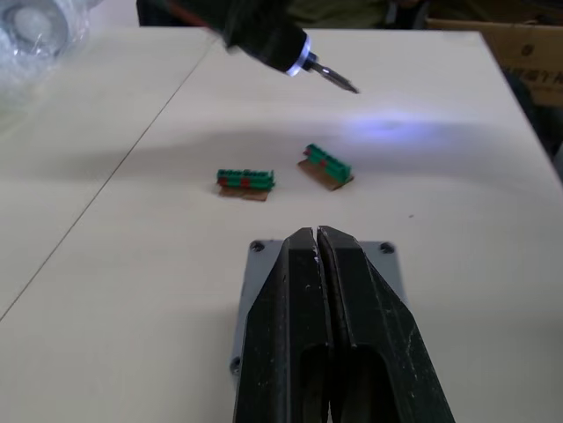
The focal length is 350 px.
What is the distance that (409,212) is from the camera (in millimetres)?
269

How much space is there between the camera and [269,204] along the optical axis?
0.917 feet

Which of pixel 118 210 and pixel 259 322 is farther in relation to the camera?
pixel 118 210

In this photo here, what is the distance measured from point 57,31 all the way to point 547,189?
59.4cm

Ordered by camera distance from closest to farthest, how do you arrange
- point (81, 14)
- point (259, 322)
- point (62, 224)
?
1. point (259, 322)
2. point (62, 224)
3. point (81, 14)

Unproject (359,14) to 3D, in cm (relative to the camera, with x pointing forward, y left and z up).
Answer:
(89.4, -19.9, 51.9)

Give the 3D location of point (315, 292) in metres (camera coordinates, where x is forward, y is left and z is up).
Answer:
(0.065, -0.006, -0.015)

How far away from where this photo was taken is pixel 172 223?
265 millimetres

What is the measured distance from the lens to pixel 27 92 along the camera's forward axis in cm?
38.7

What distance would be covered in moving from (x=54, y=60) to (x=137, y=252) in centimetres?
36.4

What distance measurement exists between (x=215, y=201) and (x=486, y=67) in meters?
0.389

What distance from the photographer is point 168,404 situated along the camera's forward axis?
17.2cm

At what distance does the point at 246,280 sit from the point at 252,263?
1.0 cm

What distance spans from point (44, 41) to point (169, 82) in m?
0.184

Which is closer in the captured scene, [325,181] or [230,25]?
[230,25]

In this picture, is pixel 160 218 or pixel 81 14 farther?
pixel 81 14

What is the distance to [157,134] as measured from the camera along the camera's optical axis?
347 mm

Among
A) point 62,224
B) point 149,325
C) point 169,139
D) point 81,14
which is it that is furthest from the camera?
point 81,14

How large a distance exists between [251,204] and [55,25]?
1.329ft

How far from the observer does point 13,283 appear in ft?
0.749

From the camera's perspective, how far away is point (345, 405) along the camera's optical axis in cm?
6.3

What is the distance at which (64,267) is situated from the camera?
23.8 cm

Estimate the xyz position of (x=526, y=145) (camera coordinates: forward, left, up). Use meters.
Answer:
(0.324, -0.232, 0.063)
